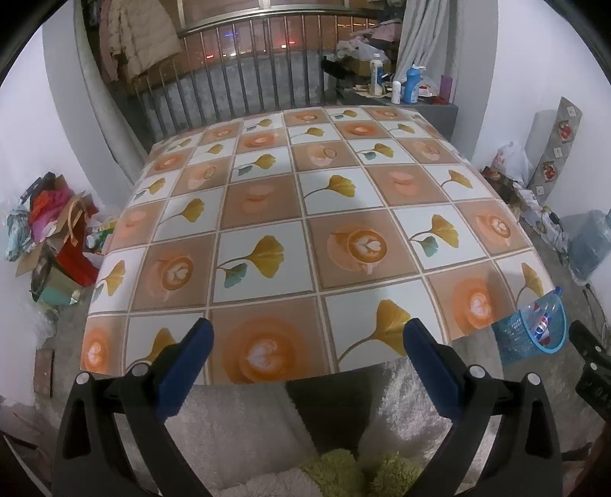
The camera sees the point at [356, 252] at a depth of 22.0 cm.
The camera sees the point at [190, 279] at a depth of 21.3 cm.
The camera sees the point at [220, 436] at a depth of 15.3 cm.
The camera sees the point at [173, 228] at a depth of 26.4 cm.
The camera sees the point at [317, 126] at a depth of 42.1 cm.
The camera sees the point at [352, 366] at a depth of 15.4 cm.
